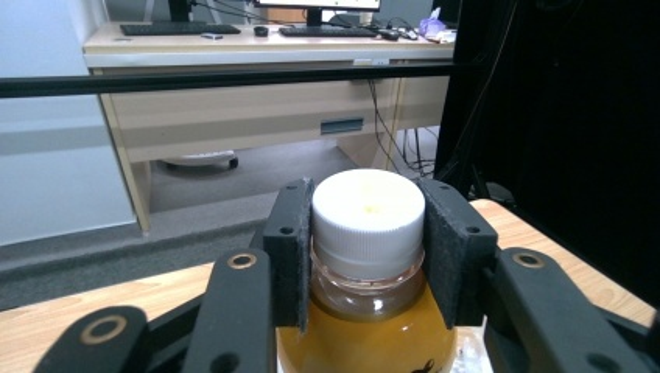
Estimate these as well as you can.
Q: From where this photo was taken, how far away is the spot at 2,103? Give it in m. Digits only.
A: 1.04
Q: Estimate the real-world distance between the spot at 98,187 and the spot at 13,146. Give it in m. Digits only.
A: 0.27
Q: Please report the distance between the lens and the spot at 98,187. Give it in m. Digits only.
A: 1.27
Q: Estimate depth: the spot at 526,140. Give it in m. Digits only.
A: 1.48
